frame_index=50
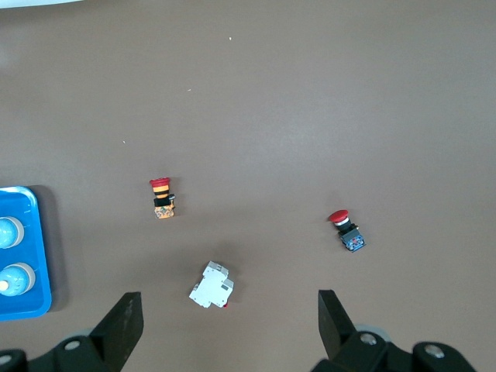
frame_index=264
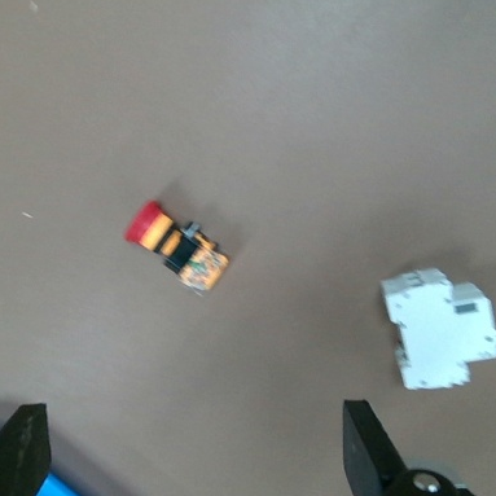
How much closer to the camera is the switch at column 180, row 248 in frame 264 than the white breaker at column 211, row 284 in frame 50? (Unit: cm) 20.1 cm
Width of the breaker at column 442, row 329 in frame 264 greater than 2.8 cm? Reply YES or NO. YES
